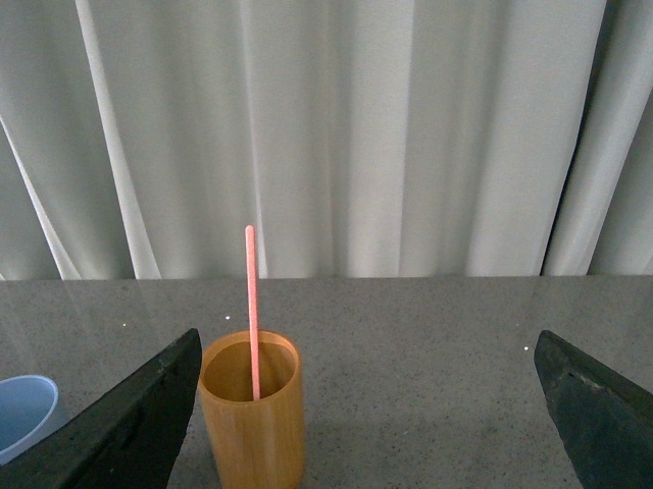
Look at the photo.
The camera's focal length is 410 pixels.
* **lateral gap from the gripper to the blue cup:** left 25.2 cm
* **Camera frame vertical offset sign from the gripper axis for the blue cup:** down
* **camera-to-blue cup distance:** 33.3 cm
